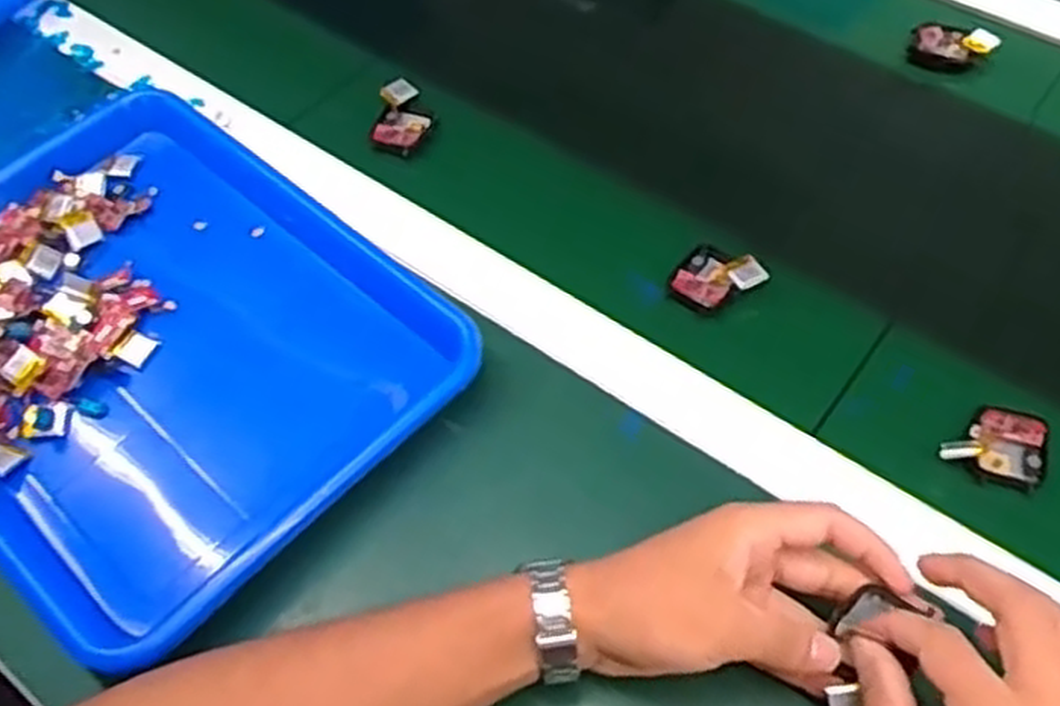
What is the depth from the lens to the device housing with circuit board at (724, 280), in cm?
57.7
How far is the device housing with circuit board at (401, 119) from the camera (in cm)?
66.3
